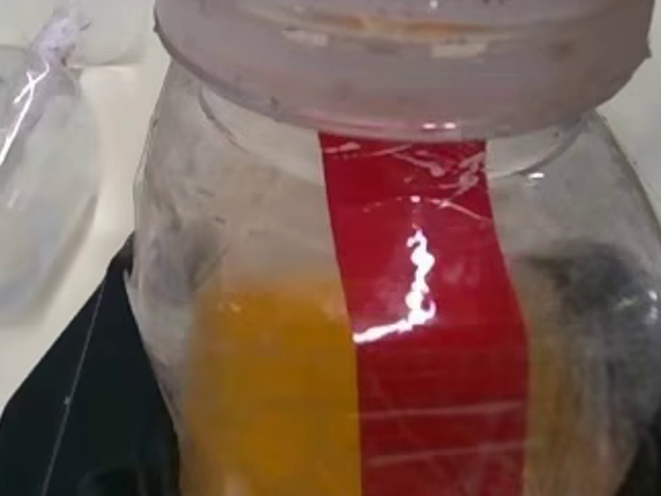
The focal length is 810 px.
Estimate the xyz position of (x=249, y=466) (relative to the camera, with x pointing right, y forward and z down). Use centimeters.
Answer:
(-0.6, 6.2, 1.6)

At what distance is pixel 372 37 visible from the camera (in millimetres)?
53

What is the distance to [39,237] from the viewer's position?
29.2cm

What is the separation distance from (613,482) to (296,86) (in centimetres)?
3.9

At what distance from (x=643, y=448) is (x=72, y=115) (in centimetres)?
28.0

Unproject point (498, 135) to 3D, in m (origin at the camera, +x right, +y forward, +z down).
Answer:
(0.012, 0.057, -0.008)

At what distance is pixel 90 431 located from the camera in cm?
6.1

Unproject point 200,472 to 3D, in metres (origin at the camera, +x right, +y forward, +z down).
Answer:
(-0.010, 0.064, 0.017)

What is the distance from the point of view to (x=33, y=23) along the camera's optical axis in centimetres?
42.9

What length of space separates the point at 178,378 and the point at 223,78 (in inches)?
0.92

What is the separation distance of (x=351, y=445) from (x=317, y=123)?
0.02m

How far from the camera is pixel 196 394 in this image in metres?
0.06

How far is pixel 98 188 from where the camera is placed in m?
0.31

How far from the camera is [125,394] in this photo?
64 mm

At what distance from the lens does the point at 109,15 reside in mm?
431

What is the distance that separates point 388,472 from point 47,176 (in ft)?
0.89

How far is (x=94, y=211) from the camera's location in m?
0.30

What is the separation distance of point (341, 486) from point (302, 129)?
2.6 cm
